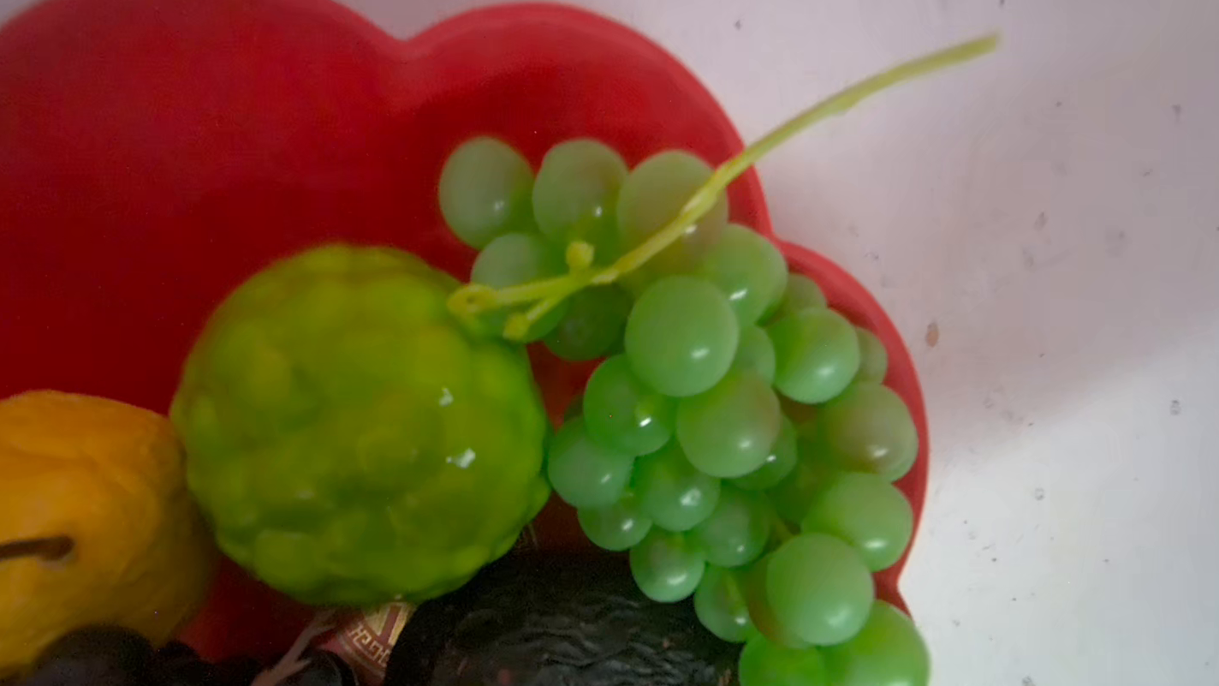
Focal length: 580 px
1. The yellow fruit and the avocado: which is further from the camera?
the avocado
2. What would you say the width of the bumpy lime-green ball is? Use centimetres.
approx. 6.1cm
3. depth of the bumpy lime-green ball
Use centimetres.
approx. 9.2cm
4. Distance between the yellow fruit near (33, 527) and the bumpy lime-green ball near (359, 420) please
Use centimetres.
approx. 5.2cm
